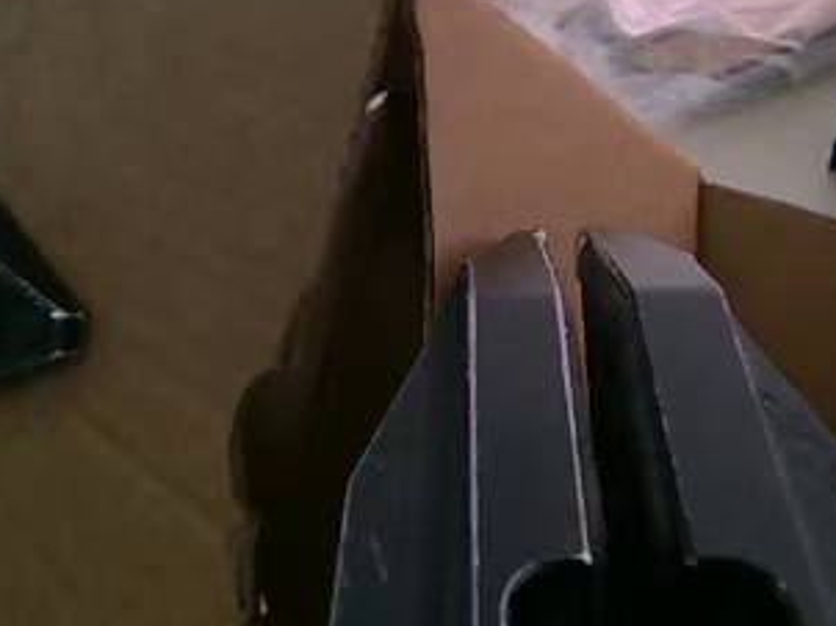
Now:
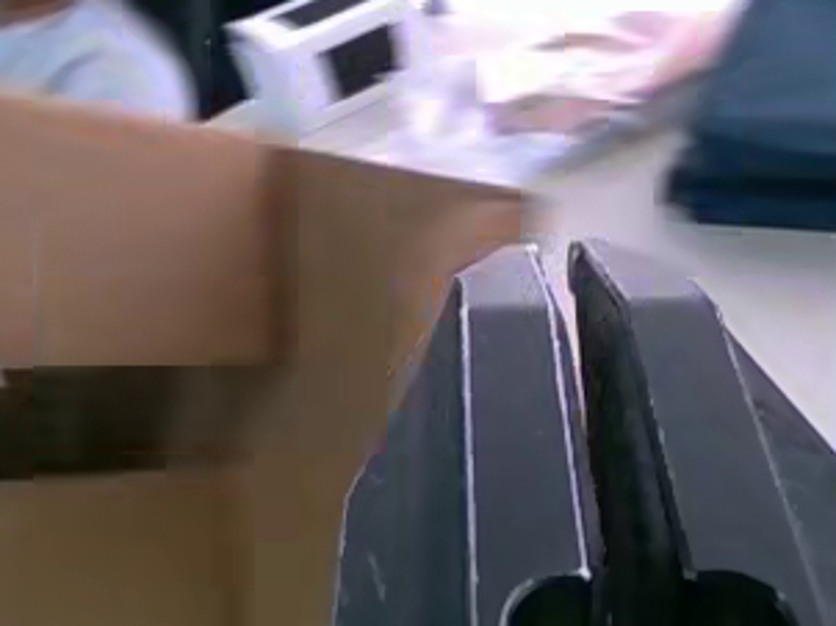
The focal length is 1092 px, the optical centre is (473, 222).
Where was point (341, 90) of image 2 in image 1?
hidden
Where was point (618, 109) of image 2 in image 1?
[774, 52]
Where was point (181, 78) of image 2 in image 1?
out of view
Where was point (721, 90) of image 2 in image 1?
out of view
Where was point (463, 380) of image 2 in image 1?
on the gripper
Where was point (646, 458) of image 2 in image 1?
on the gripper
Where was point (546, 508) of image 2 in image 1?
on the gripper
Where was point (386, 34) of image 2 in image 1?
out of view
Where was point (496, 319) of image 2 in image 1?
on the gripper
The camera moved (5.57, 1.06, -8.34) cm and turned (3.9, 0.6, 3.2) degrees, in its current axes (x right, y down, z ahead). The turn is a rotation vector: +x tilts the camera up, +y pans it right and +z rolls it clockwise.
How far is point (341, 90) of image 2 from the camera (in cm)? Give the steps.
Same point in image 1: hidden, so can't triangulate
Estimated depth ≈ 80.5 cm
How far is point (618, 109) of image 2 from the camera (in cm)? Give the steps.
Same point in image 1: (774, 52)
Lens distortion: small
Corrected for the turn = (774, 52) rotated by (-3.9, -0.6, -3.2) degrees = (751, 112)
Disparity in x = 751 − 618 = 133 px
Pixels from centre = 751 − 473 = 278 px
Depth = (focal length × move right − pixels from centre × move ahead) ÷ disparity = (1092 × 5.57 − 278 × (-8.34)) ÷ 133 = (6082.44 − (-2318.52)) ÷ 133 = 8400.96 ÷ 133 = 63.2 cm
